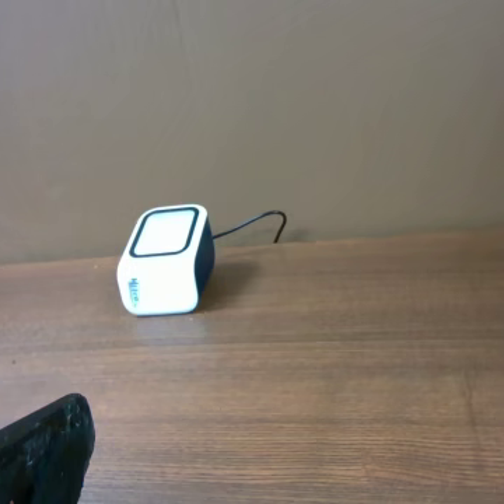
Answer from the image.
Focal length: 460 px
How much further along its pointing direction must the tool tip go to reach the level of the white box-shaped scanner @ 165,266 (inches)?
14.3
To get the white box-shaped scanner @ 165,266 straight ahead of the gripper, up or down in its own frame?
down
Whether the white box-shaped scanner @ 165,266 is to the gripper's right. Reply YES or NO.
NO.
